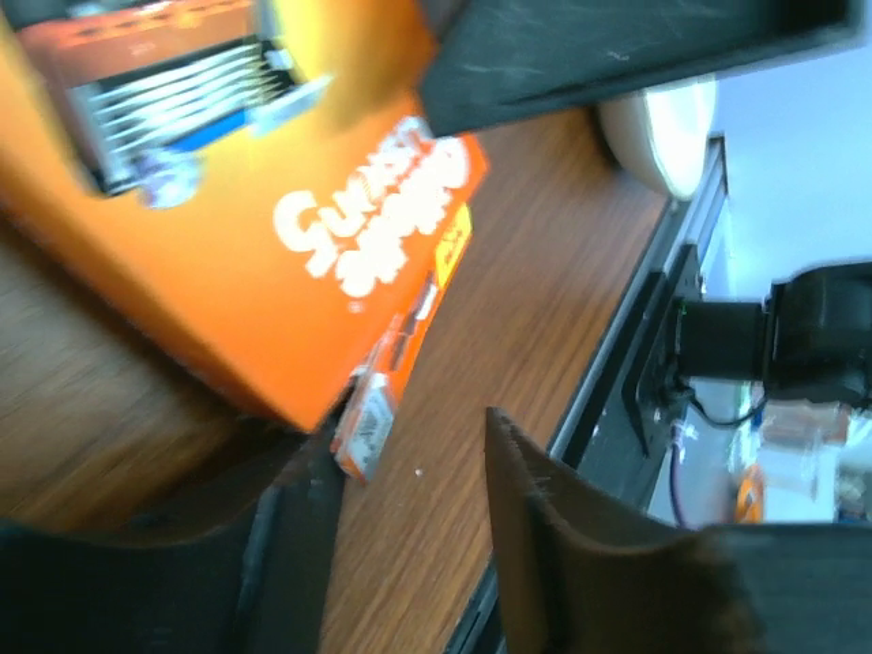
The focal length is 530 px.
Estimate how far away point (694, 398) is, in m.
0.425
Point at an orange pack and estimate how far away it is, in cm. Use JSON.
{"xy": [228, 162], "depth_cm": 9.8}
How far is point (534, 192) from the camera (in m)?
0.247
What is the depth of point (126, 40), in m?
0.083
